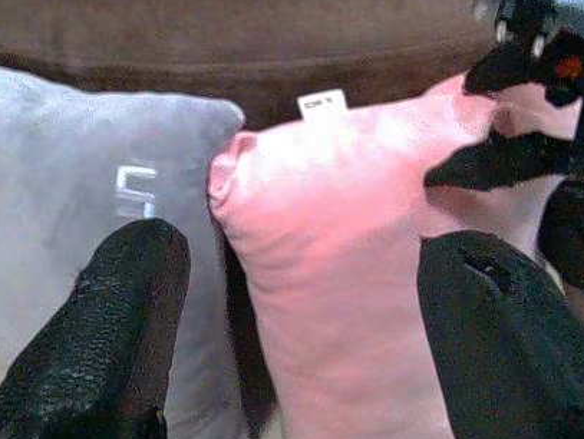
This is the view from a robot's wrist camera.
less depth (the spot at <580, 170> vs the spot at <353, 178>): The spot at <580, 170>
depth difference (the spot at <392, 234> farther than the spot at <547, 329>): 30.6 centimeters
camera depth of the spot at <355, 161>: 36.5 centimeters
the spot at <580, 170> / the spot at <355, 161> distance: 12.5 centimeters
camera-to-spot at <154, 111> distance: 35.1 centimeters
